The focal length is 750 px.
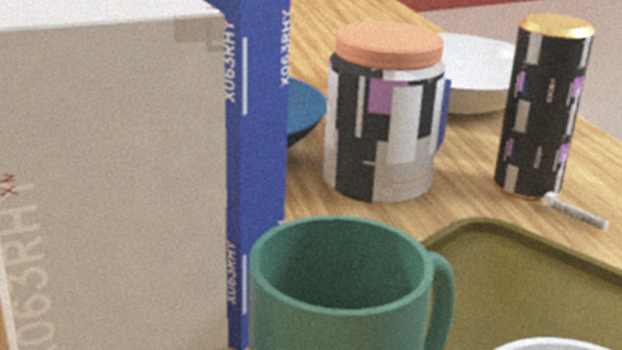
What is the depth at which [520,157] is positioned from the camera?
1.821ft

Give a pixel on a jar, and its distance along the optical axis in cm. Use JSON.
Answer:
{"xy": [384, 111], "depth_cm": 51.6}

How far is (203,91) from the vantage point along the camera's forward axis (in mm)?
218

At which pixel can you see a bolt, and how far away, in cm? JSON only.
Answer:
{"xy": [571, 211], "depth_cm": 54.0}

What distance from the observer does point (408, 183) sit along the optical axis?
54.4cm

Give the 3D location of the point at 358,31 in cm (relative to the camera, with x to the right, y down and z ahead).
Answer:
(3.5, -10.3, 53.9)

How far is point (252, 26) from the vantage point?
326mm

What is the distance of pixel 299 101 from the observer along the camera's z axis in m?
0.671

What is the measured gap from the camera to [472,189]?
0.583m

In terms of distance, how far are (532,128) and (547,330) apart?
177 mm

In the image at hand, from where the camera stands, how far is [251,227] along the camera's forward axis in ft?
1.214

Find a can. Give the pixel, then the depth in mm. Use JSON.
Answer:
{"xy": [542, 103], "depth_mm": 532}

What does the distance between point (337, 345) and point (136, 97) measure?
0.104 meters

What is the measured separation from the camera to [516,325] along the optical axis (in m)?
0.422

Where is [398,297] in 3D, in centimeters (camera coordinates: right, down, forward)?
(3.6, 4.9, 30.0)
